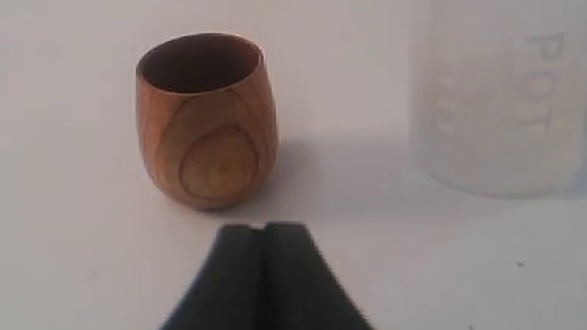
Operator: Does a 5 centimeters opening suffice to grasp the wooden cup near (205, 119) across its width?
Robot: No.
